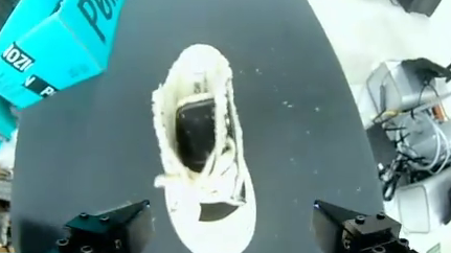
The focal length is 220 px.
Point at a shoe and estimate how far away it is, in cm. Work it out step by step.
Pixel: (207, 185)
Endpoints: (162, 161), (241, 146)
Span in the image = sqrt((241 - 162)**2 + (161 - 146)**2) = 80 px
Real span ~ 7.4 cm
Depth = focal length * real span / span in the image = 220 * 7.4 / 80 = 20.4 cm
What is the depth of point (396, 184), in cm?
80.1
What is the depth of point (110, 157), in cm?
28.9
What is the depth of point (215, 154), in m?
0.189
